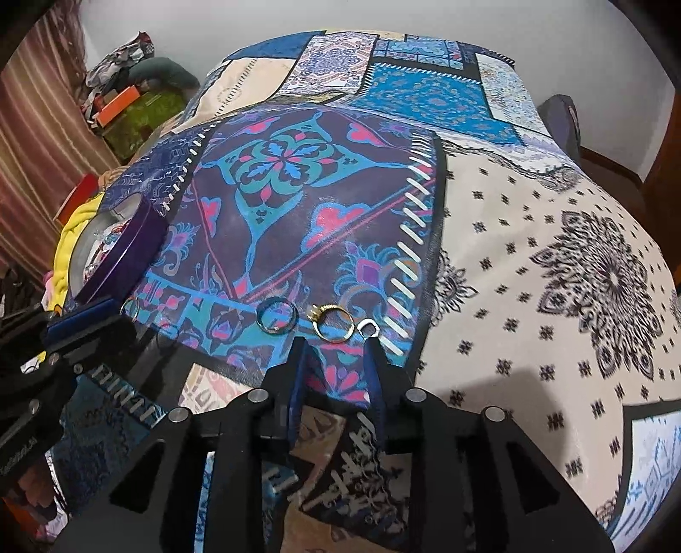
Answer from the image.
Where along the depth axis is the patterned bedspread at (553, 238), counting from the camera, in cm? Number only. 10.5
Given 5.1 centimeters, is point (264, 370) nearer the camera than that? Nope.
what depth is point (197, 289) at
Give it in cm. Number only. 15.1
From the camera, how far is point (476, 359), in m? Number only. 0.093
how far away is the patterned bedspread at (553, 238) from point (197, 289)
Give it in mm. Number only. 214
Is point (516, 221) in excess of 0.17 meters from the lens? Nope.
